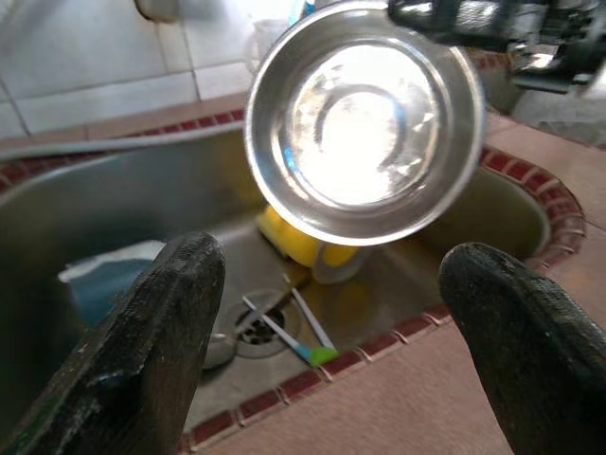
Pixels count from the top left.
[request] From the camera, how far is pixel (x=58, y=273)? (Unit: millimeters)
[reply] 363mm.
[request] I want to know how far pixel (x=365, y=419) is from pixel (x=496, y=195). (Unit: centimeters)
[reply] 24.2cm.
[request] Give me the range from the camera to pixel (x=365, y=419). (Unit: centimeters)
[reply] 14.3cm.
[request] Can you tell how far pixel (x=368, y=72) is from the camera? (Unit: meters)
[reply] 0.262m.
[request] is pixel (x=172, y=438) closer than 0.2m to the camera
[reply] Yes.
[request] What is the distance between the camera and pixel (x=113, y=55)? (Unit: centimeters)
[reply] 41.3cm.
